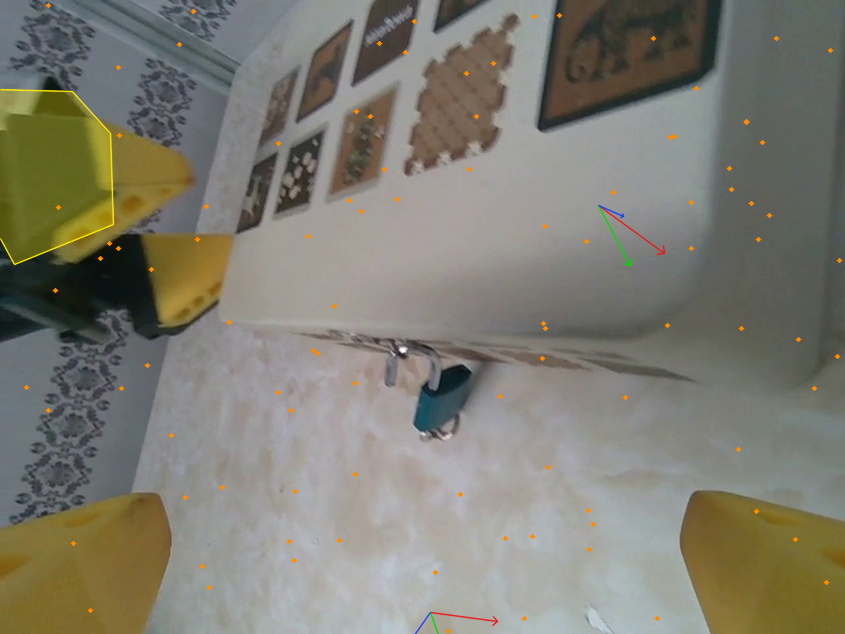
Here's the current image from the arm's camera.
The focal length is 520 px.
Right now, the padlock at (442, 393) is 122mm from the gripper tips.
